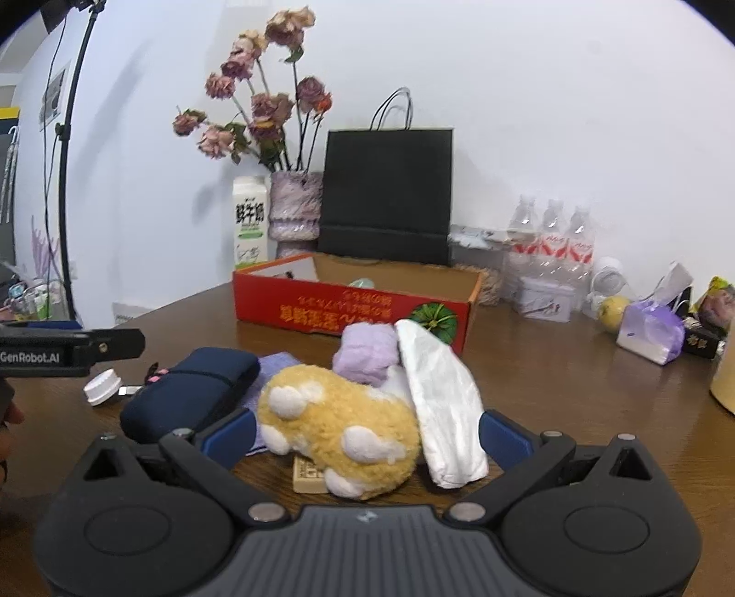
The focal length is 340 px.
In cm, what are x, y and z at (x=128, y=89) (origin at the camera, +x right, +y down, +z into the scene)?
(-88.6, -89.2, 77.5)

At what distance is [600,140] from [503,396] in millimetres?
628

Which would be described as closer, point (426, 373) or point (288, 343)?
point (426, 373)

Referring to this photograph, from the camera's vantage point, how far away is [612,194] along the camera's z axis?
0.547 m

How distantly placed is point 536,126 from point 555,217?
201 mm

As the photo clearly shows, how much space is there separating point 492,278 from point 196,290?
818 millimetres

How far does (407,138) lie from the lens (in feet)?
1.799

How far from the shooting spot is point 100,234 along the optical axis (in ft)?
3.288

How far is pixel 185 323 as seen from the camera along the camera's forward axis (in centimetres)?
45.3

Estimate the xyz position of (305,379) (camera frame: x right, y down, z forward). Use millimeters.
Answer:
(-37, 27, 193)

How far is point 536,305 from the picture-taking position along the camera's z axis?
0.552m

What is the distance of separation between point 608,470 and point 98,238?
5.061 feet

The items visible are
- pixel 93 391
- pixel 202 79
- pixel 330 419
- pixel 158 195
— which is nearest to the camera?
pixel 330 419

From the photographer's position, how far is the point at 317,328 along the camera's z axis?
426 mm

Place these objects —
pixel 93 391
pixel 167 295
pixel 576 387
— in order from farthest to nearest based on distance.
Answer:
pixel 167 295
pixel 576 387
pixel 93 391

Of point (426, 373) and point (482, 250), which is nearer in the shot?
point (426, 373)

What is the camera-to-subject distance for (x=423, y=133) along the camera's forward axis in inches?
21.02

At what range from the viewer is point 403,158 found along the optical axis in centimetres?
56.3

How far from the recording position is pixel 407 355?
0.691ft

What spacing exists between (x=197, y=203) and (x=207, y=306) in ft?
1.627

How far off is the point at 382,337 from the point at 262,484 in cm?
16.9

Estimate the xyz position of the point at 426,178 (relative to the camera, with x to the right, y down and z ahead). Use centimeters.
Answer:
(10.3, -27.2, 55.8)

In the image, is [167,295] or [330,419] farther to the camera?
[167,295]
